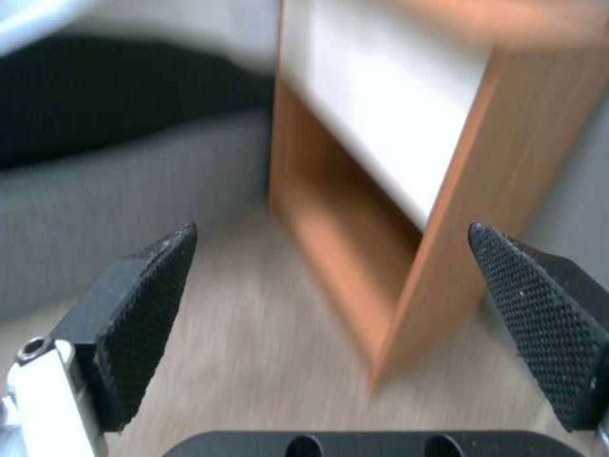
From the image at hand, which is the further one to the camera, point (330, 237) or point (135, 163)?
point (330, 237)

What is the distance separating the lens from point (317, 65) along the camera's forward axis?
0.428 m

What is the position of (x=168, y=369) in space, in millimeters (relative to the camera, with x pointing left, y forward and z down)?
(237, 525, 182)

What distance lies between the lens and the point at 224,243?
69.4 centimetres

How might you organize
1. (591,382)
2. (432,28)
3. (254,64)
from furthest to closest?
1. (254,64)
2. (432,28)
3. (591,382)

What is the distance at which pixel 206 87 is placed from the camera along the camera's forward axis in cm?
51.0

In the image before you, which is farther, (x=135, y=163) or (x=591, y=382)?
(x=135, y=163)

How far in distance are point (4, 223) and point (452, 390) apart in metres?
0.732

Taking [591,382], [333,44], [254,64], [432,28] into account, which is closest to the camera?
[591,382]

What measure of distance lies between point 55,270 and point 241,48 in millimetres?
398

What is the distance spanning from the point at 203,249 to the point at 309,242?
0.755 feet

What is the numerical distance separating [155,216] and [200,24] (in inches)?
10.08

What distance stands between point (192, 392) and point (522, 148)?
0.532 m

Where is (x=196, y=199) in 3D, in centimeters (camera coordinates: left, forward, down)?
(21.2, 59.5, -4.0)

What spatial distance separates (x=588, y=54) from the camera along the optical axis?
320 millimetres

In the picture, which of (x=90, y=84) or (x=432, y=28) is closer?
(x=432, y=28)

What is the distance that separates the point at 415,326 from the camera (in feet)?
1.514

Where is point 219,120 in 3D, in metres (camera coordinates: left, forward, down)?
(0.157, 0.554, -0.145)

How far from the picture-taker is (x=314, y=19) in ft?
1.339

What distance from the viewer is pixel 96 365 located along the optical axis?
0.227 ft

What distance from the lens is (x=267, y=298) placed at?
0.638 m

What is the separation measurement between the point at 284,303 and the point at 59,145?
419mm

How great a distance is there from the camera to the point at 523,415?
1.823 ft
